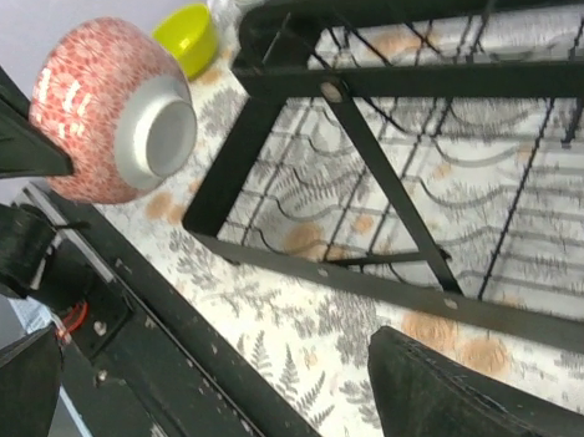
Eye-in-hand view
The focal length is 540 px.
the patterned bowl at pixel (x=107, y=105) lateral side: left
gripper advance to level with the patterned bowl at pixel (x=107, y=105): 17.0 cm
